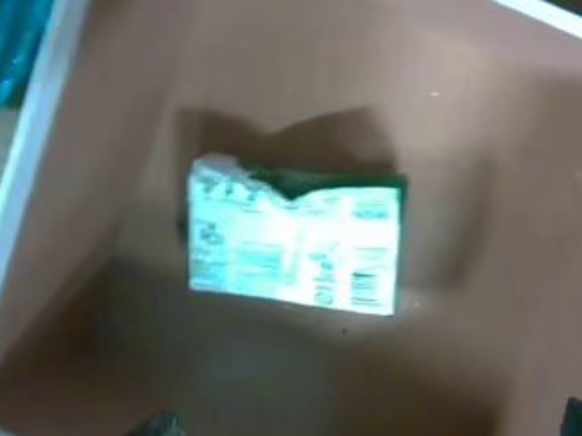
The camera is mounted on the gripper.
Pixel [377, 234] is how far from the camera?
A. 21.7 cm B. 161.7 cm C. 42.4 cm D. 82.8 cm

A

Are the camera and pixel [27, 420] separated by more than 37 cm?
A. No B. Yes

A

Check whether the distance from the camera to pixel [338, 119] exceeds 11 cm.
A. No B. Yes

B

How far is pixel [504, 328] from me, looking through this camera?
A. 7.6 cm B. 24.7 cm C. 4.3 cm D. 13.7 cm

B

